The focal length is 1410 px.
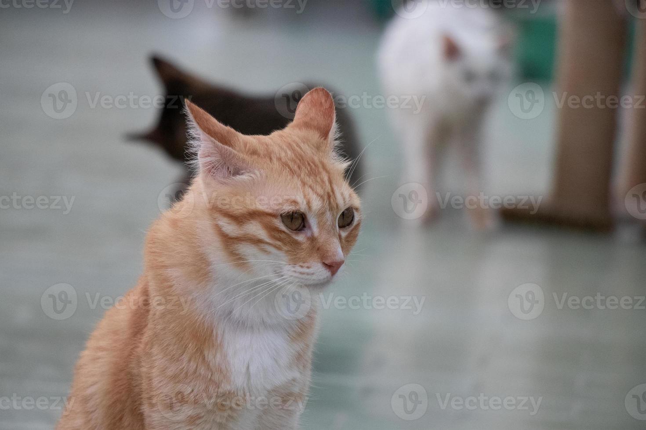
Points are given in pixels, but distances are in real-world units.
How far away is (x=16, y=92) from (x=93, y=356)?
7405 mm

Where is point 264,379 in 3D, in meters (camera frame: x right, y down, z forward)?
(-0.09, 0.25, 2.17)

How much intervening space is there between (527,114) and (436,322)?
754 cm

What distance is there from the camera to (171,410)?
2113mm

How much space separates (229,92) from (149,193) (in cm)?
236

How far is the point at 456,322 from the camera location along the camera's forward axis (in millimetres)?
4609

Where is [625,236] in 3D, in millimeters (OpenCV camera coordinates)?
(1370, 99, 6395)

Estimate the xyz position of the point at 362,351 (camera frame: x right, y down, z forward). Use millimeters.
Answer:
(118, 405, 4176)

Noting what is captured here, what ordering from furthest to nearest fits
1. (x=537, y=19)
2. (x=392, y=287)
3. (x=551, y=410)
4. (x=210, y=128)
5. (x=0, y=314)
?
(x=537, y=19) > (x=392, y=287) > (x=0, y=314) > (x=551, y=410) > (x=210, y=128)

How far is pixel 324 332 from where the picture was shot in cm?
436

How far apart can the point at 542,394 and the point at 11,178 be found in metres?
3.45

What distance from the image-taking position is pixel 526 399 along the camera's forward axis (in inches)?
146

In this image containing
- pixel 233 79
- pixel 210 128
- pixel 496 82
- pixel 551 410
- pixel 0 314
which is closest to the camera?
pixel 210 128

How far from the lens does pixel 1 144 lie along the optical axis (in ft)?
24.5

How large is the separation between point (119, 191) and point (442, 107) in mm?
1555

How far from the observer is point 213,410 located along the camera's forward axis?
2127 millimetres

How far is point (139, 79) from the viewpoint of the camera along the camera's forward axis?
1018cm

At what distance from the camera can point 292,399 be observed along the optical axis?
7.48ft

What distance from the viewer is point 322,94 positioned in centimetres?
245

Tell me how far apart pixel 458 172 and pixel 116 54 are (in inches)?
208

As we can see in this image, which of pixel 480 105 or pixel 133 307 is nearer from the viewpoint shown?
pixel 133 307

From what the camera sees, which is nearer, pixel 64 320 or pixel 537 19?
pixel 64 320

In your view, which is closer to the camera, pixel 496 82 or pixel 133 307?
pixel 133 307
